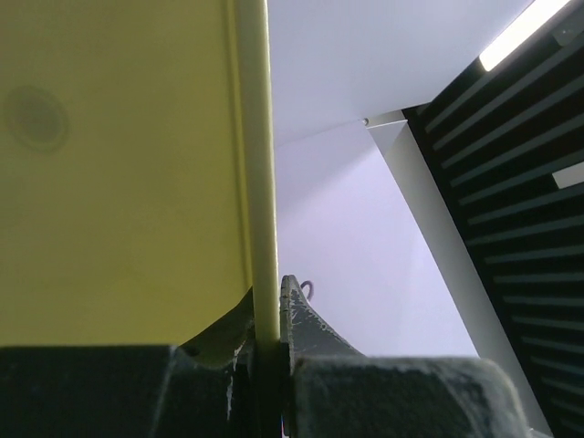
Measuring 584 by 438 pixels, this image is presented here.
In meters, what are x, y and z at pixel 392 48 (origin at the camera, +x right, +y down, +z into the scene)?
(0.220, -0.397, 0.806)

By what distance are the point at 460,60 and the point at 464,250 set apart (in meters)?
1.639

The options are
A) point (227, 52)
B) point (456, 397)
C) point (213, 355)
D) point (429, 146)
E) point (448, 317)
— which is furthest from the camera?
point (429, 146)

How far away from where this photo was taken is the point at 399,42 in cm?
79.0

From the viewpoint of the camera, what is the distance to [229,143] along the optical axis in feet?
0.507

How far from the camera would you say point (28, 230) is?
0.162 m

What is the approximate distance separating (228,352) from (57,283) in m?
0.140

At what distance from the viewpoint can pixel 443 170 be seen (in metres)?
2.385

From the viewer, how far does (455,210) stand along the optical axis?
2.375 meters

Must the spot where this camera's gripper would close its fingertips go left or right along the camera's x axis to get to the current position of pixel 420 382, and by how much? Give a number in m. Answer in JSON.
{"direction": "right", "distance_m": 0.019}

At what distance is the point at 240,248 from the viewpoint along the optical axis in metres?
0.165

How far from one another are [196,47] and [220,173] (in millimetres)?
52

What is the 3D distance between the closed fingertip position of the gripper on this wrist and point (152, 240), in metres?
0.062

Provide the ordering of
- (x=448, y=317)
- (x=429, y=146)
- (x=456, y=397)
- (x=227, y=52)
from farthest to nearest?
(x=429, y=146) → (x=448, y=317) → (x=227, y=52) → (x=456, y=397)

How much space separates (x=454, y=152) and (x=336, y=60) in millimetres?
1753

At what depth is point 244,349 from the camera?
0.073m

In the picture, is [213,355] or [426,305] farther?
[426,305]

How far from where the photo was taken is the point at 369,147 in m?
1.159

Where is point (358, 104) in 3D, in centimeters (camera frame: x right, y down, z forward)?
(18.1, -34.6, 104.1)

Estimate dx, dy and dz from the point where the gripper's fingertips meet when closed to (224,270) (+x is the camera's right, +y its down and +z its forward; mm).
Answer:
(-25, -2, 19)

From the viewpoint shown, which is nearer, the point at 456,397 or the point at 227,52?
the point at 456,397

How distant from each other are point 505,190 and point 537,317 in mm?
784

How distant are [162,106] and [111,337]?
114 mm

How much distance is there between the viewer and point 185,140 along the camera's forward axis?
15.3cm

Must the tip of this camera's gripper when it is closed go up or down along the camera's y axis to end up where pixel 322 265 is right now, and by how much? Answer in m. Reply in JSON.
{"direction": "down", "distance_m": 0.103}

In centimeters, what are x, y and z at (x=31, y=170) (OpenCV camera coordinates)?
(-11.8, -2.3, 15.6)
